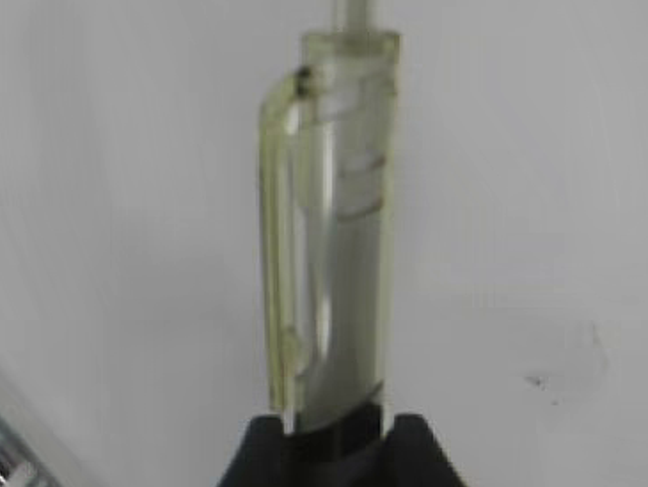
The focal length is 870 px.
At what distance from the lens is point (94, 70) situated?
20.9 centimetres

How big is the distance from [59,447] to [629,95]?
170 mm

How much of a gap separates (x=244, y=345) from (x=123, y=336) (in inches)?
1.21

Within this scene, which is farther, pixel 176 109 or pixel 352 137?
pixel 176 109

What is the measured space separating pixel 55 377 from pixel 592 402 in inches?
5.52

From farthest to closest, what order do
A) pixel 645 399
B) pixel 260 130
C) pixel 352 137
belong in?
pixel 645 399 > pixel 260 130 > pixel 352 137

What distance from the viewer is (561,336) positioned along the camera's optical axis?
0.226 meters

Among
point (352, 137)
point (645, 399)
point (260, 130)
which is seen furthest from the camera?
point (645, 399)

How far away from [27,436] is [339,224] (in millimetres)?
153

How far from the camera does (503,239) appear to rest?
8.68 inches

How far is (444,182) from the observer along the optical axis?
21.7cm

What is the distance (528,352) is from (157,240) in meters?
0.100

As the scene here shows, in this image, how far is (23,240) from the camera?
217 mm

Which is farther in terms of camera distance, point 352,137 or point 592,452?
point 592,452

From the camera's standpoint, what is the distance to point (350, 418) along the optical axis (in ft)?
0.357

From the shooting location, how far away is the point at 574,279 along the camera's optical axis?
0.732 ft

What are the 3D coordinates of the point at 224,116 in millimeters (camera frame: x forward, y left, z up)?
(212, 24, 31)

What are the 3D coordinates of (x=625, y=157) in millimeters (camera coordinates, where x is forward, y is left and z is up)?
(217, -75, 21)

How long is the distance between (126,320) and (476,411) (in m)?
0.094

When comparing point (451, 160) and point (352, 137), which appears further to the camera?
point (451, 160)

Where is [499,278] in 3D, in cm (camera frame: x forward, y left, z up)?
(22.3, -4.5, -0.9)

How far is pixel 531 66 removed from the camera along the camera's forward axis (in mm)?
211

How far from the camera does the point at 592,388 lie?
23.0cm
